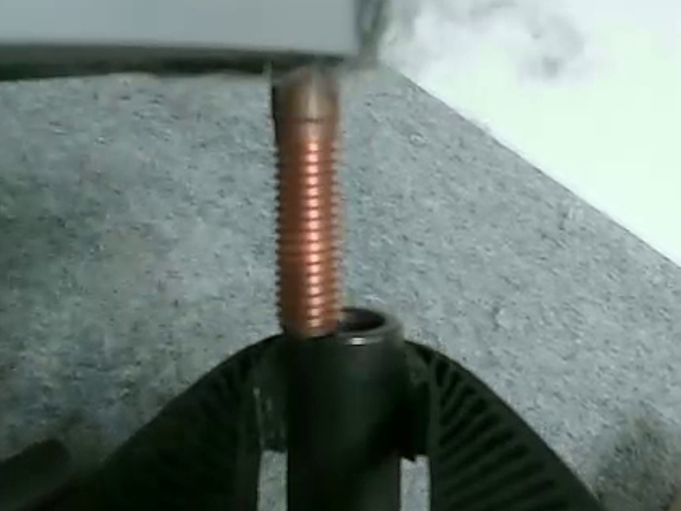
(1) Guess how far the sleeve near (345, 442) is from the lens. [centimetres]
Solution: 11.0 centimetres.
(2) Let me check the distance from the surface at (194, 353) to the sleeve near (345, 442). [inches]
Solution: 6.2 inches.
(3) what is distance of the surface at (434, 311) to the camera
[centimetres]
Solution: 32.2 centimetres.
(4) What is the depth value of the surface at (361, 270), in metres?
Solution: 0.324 metres.
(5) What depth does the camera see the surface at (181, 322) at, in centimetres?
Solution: 26.7 centimetres.
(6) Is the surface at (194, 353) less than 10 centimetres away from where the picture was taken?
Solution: No.
